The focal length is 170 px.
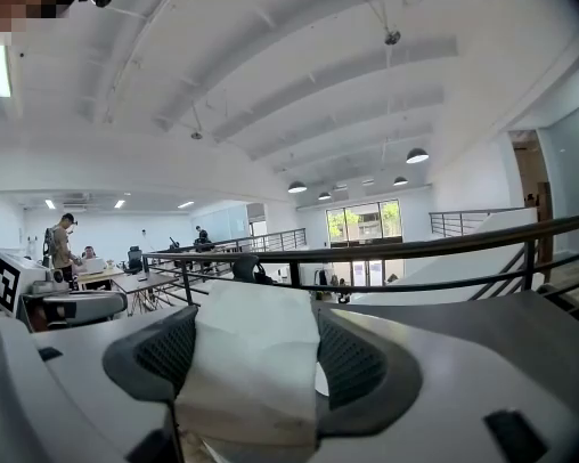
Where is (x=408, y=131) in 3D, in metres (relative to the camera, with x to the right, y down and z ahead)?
(3.762, -2.978, 4.492)

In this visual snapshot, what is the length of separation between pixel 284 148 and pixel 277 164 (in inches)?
48.54

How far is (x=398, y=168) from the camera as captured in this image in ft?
21.125

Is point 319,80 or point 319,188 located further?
point 319,188

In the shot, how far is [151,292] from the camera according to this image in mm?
2419

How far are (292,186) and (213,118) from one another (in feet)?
8.921

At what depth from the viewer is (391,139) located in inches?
190.36

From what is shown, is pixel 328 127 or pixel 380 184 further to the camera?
pixel 380 184

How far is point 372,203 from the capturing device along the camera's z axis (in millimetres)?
7091

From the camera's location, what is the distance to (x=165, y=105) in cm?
230.0

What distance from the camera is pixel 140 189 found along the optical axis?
2509 mm

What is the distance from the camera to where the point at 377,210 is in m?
7.059

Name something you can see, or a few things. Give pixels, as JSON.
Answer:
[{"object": "white tissue", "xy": [249, 375]}]

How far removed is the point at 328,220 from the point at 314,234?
2.974 ft

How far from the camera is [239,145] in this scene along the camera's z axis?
4.806m

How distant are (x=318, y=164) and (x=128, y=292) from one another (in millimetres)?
6768

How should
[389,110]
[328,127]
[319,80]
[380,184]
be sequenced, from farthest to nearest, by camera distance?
1. [380,184]
2. [328,127]
3. [389,110]
4. [319,80]

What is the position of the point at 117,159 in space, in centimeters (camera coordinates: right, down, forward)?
(-308.8, -135.5, 207.7)
